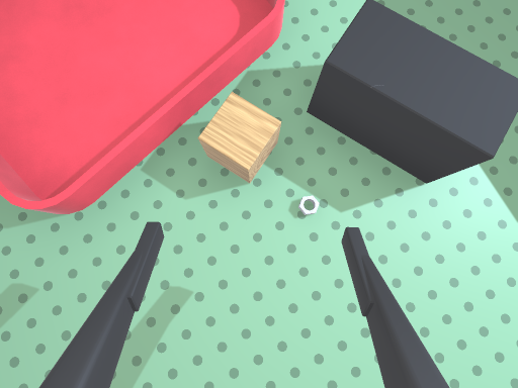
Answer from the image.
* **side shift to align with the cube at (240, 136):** 10 millimetres left
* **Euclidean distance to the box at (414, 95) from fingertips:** 120 millimetres
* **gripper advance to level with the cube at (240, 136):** 73 millimetres
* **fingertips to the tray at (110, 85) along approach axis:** 139 millimetres
